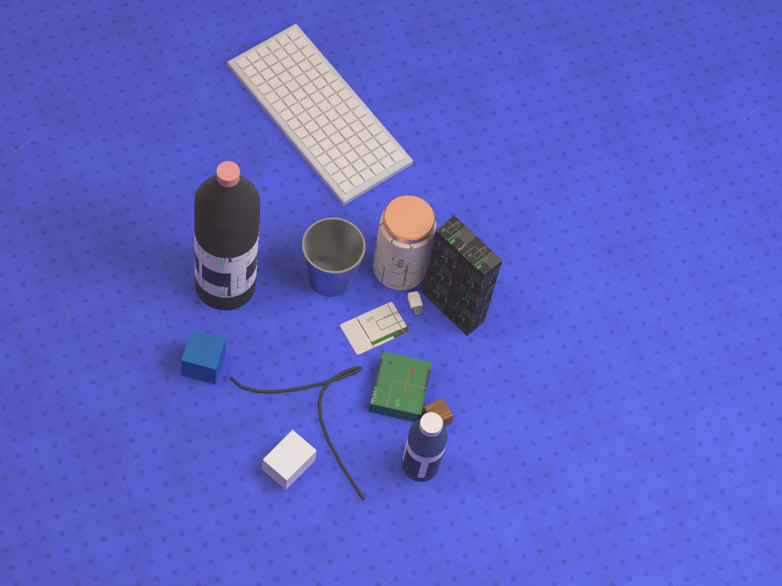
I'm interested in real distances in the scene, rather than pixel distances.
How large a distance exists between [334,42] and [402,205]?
1.364ft

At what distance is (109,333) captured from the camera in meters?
2.694

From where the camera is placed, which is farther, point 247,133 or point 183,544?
point 247,133

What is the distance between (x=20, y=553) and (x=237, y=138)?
0.715 meters

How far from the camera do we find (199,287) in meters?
2.707

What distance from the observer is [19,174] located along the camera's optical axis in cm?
280.1

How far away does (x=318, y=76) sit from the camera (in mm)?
2908

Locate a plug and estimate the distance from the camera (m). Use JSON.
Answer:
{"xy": [415, 303], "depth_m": 2.749}

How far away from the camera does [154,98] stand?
2.884m

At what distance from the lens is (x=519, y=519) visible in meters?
2.617

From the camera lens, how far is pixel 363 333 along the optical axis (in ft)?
8.952

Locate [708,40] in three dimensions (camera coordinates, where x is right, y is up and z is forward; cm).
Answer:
(50.4, 40.2, 302.7)

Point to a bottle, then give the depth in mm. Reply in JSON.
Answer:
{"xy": [226, 238], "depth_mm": 2542}

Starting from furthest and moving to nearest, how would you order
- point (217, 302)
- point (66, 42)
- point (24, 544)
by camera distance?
point (66, 42) > point (217, 302) > point (24, 544)

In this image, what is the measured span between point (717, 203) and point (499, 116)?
35.6 centimetres

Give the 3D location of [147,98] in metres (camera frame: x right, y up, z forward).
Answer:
(-0.368, 0.295, 2.883)

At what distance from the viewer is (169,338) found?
2.699 metres

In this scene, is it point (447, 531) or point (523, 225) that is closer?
point (447, 531)

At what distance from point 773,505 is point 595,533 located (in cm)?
25.9
